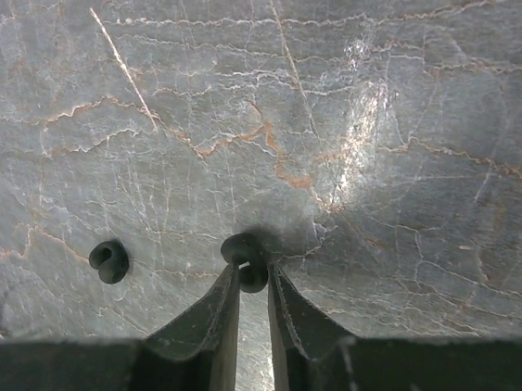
Question: How broad is the black earbud seen at x=108, y=257, in centimetres? Roughly is fine.
Answer: about 2 cm

